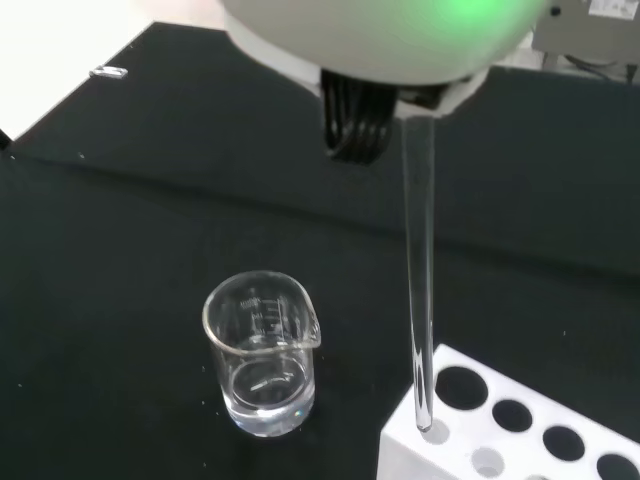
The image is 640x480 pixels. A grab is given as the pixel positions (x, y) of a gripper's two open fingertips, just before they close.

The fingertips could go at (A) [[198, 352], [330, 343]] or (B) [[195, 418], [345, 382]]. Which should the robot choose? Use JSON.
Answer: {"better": "A", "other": "slips"}

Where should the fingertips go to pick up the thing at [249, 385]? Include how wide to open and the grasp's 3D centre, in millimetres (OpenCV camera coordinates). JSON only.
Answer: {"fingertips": [[191, 350], [330, 326]], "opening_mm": 90, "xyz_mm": [-39, 63, 394]}

